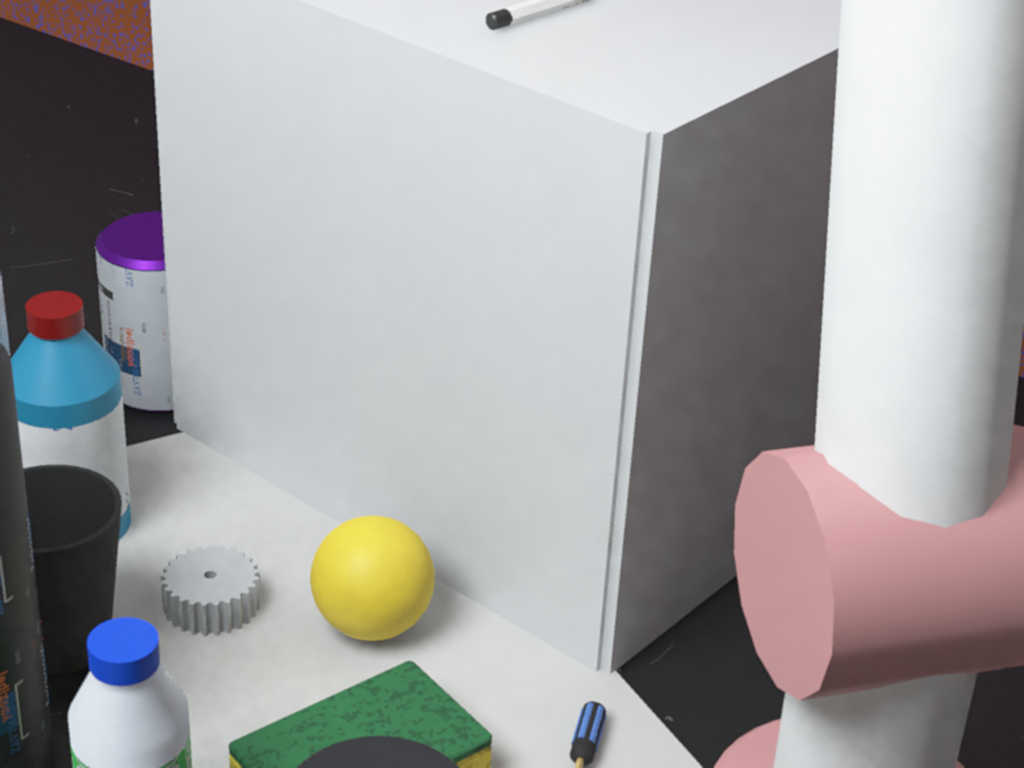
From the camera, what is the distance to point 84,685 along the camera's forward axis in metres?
0.815

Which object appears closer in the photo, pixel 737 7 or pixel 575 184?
pixel 575 184

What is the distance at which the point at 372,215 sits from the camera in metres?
0.979

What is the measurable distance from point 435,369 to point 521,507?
0.086 meters

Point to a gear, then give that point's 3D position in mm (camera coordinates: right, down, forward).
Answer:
[210,590], at (-162, 111, 1012)

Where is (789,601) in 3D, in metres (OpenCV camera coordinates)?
(0.115, 0.090, 0.780)

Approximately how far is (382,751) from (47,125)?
916mm

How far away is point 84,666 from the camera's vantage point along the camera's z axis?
0.986 m

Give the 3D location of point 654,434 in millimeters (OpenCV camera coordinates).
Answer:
(71, 25, 937)

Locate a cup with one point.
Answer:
(75, 566)

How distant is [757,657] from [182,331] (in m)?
0.394

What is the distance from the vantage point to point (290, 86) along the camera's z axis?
98.2 centimetres

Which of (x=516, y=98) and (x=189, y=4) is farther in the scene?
(x=189, y=4)

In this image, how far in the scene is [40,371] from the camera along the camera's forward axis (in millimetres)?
1012

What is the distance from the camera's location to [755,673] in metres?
1.012

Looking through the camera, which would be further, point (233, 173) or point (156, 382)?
point (156, 382)

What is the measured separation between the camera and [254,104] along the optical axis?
1007 mm

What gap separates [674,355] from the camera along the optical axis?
921 mm

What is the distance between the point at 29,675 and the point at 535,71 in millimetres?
366
